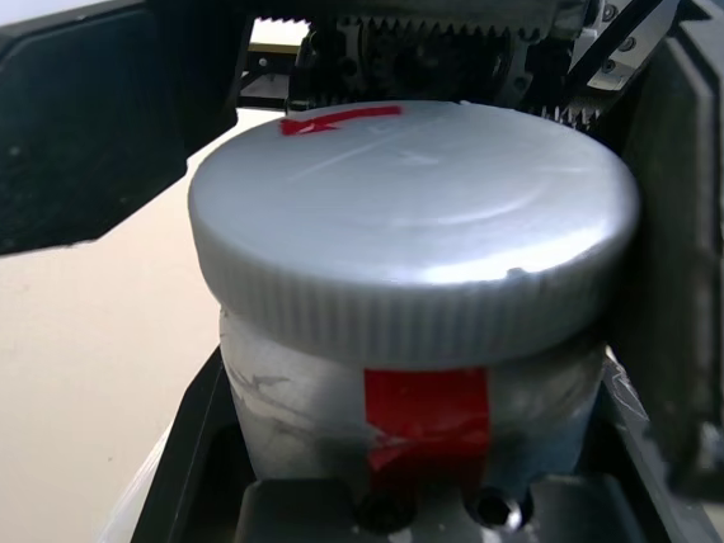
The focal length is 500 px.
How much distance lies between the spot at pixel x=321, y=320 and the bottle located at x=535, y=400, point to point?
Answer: 31 millimetres.
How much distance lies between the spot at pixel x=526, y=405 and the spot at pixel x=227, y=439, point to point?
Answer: 51 millimetres.
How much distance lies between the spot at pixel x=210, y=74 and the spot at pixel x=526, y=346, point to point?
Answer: 82 millimetres.
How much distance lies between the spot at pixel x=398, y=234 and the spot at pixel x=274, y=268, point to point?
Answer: 16 millimetres.
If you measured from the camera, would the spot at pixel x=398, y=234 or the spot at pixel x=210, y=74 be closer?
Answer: The spot at pixel x=398, y=234.
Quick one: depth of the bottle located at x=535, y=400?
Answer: 67 millimetres.
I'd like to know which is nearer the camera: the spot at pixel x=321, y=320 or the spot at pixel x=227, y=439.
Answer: The spot at pixel x=321, y=320.
